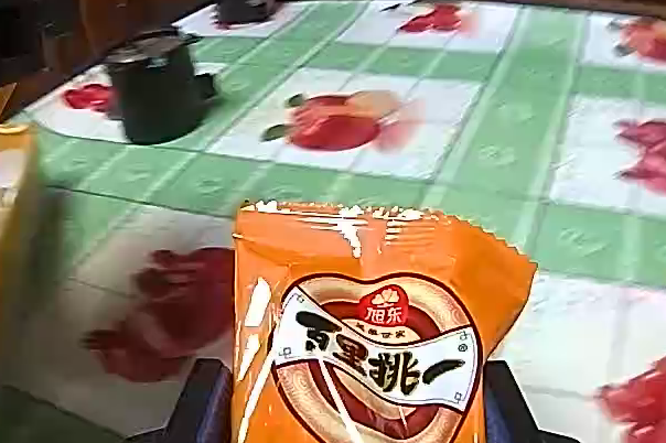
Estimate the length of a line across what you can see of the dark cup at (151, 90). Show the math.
Real span ≈ 6.2 cm
Opposite edges: (112, 112), (195, 66)
Apparent span = √((195 − 112)² + (112 − 66)²) = 95 px
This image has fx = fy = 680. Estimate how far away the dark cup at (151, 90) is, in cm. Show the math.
Depth = focal length × real span ÷ apparent span = 680 × 6.2 ÷ 95 = 44.4 cm
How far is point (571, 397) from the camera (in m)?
0.230
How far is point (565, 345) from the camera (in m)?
0.251
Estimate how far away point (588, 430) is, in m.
0.216
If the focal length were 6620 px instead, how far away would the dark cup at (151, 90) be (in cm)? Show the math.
Depth = focal length × real span ÷ apparent span = 6620 × 6.2 ÷ 95 = 432.0 cm
